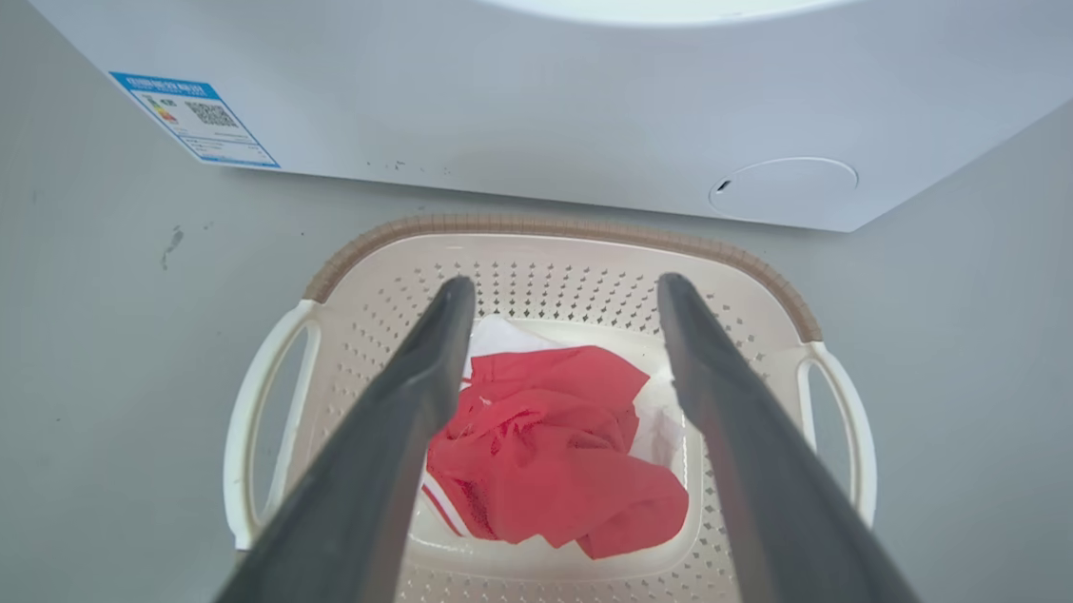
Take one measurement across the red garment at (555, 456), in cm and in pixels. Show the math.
Real size ≈ 13.4 cm
Endpoints: (546, 351), (563, 544)
Size in the image = √((563 − 546)² + (544 − 351)²) = 194 px
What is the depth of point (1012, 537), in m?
0.396
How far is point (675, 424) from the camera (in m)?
0.388
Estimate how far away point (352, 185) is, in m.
0.435
